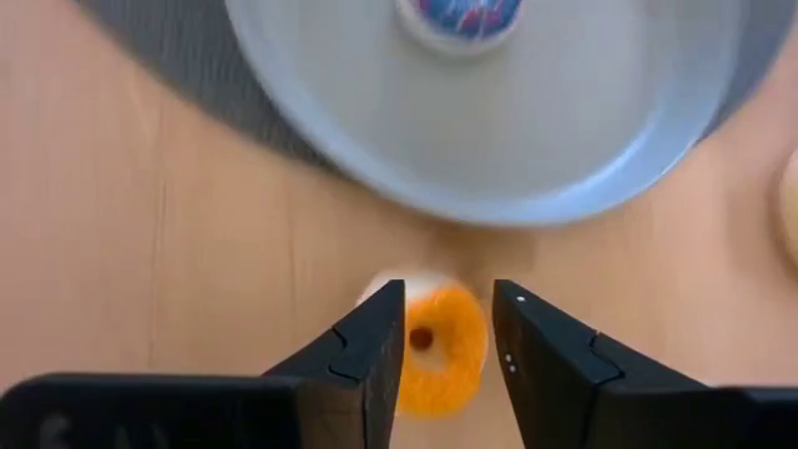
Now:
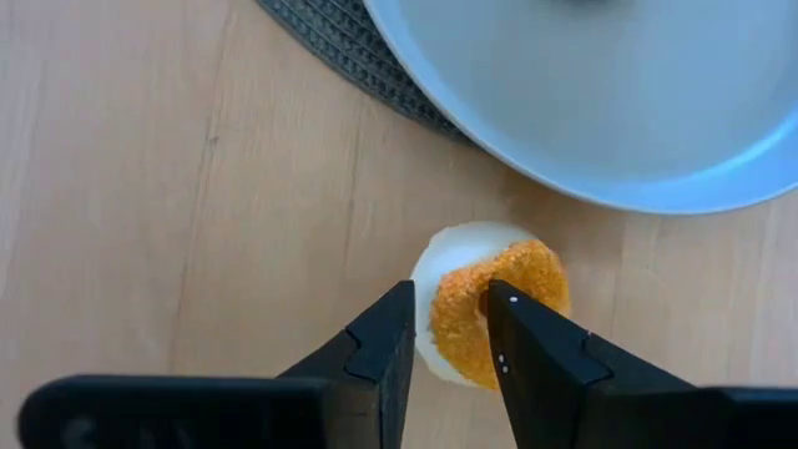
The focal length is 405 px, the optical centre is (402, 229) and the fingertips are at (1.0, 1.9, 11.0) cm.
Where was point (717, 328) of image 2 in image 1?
[630, 313]
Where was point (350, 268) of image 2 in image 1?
[299, 304]
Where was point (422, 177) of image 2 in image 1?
[350, 224]
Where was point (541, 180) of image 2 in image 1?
[453, 215]
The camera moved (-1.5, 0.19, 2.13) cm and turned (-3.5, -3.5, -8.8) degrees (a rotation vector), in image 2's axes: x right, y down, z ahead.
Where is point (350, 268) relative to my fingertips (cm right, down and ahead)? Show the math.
In image 1: (299, 304)
Lens distortion: small
Corrected for the turn = (299, 304) rotated by (3.5, 3.5, 8.8) degrees = (318, 264)
Disparity in x = 318 − 350 = -32 px
Pixels from centre = 318 − 402 = -84 px
Depth = (focal length × move right − pixels from centre × move ahead) ÷ disparity = (405 × (-1.5) − (-84) × 2.13) ÷ (-32) = (-607.5 − (-178.92)) ÷ (-32) = -428.58 ÷ (-32) = 13.4 cm
Right of the camera = (x − centre x) × depth ÷ focal length = (350 − 402) × 13.4 ÷ 405 = -1.7 cm
Down from the camera = (y − centre y) × depth ÷ focal length = (268 − 229) × 13.4 ÷ 405 = 1.3 cm
From the fingertips = (right, down, depth) − fingertips = (-1.7, 1.3, 13.4) − (1.0, 1.9, 11.0) = (-2.7, -0.6, 2.4) cm
Is that point where the fingertips would close? no
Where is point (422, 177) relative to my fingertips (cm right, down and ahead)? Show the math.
In image 1: (350, 224)
Lens distortion: small
Corrected for the turn = (350, 224) rotated by (3.5, 3.5, 8.8) degrees = (378, 193)
Disparity in x = 378 − 422 = -44 px
Pixels from centre = 378 − 402 = -24 px
Depth = (focal length × move right − pixels from centre × move ahead) ÷ disparity = (405 × (-1.5) − (-24) × 2.13) ÷ (-44) = (-607.5 − (-51.12)) ÷ (-44) = -556.38 ÷ (-44) = 12.6 cm
Right of the camera = (x − centre x) × depth ÷ focal length = (422 − 402) × 12.6 ÷ 405 = 0.6 cm
Down from the camera = (y − centre y) × depth ÷ focal length = (177 − 229) × 12.6 ÷ 405 = -1.6 cm
From the fingertips = (right, down, depth) − fingertips = (0.6, -1.6, 12.6) − (1.0, 1.9, 11.0) = (-0.4, -3.5, 1.6) cm
Is that point where the fingertips would close? no
